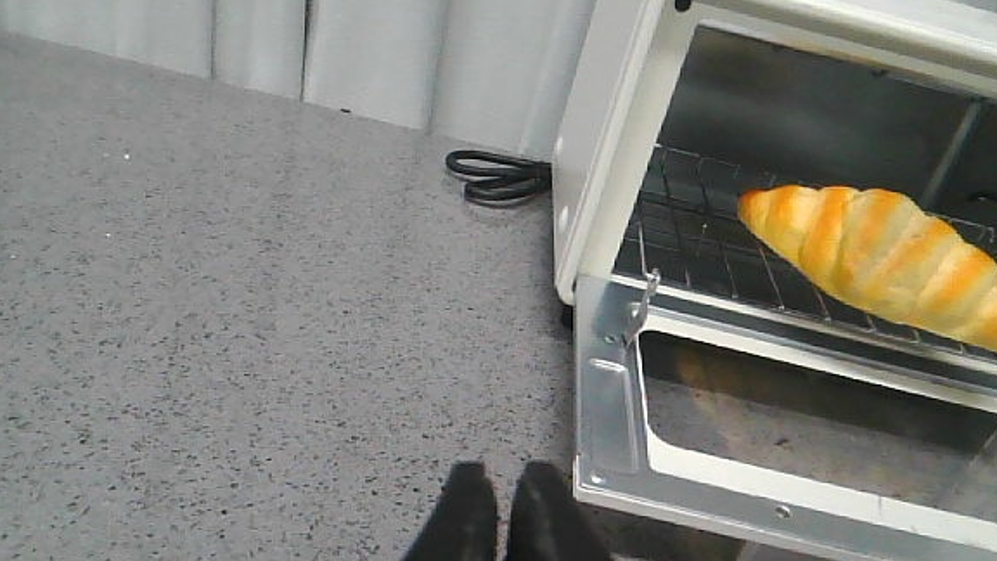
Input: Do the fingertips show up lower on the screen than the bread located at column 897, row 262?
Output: Yes.
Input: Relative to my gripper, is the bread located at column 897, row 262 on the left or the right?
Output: Right.
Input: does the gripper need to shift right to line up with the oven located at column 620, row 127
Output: Yes.
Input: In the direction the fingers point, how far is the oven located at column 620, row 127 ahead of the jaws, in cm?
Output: About 31.4 cm.
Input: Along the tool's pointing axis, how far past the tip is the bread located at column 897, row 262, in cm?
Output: About 28.1 cm.
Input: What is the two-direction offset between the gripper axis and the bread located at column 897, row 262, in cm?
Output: Right by 18.7 cm, down by 6.1 cm.
